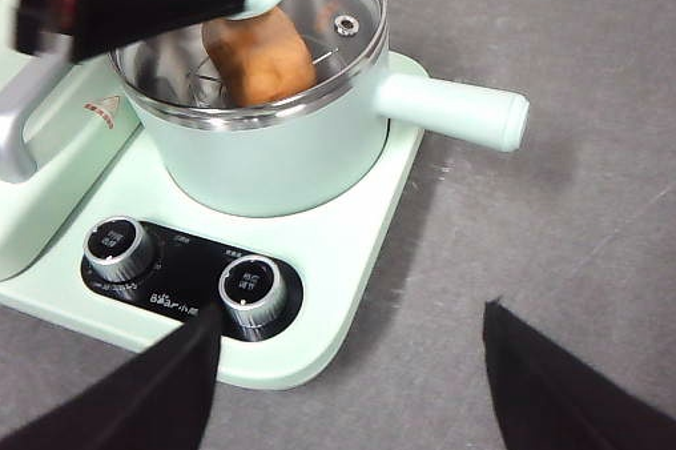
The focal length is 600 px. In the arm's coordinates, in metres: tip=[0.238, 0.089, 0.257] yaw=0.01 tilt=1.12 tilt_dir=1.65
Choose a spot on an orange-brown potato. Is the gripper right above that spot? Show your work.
Orange-brown potato: pixel (261, 56)
Going straight down, the gripper lands: below the picture
Error right in the picture ≈ -0.061 m
Error up in the picture ≈ 0.215 m
Picture right, in the arm's axes = (cos(yaw), sin(yaw)) = (cos(0.01), sin(0.01)) = (1.000, 0.010)
Picture up, in the arm's axes = (-sin(yaw), cos(yaw)) = (-0.010, 1.000)
Move = error right × picture right + error up × picture up = -0.061 × (1.000, 0.010) + 0.215 × (-0.010, 1.000) = (-0.063, 0.214) m
Goal = tip + move = (0.238, 0.089) + (-0.063, 0.214) = (0.175, 0.303) m
Length of the move = √((-0.063)² + 0.214²) = 0.223 m
Lined up (within 0.02 m)? 0.223 ≥ 0.02, so no
